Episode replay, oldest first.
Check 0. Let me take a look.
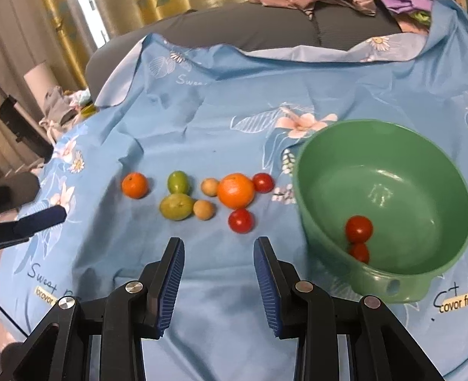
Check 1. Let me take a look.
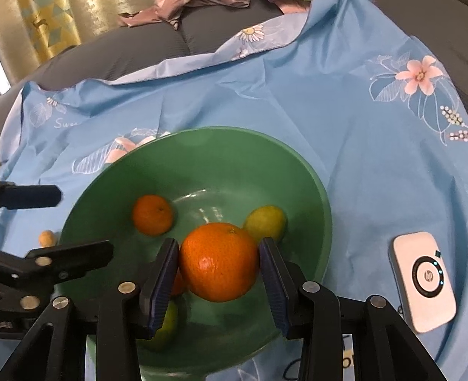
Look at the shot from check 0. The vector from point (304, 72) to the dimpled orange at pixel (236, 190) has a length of 438 mm.
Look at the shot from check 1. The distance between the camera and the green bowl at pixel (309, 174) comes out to 154 mm.
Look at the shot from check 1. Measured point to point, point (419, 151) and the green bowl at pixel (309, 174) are 253 mm apart.
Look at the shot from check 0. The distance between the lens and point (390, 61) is 438 mm.
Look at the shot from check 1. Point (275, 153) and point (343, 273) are 120 mm apart.
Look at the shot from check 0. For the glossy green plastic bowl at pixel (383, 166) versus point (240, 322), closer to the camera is point (240, 322).
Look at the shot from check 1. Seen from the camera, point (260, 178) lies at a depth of 214 mm.
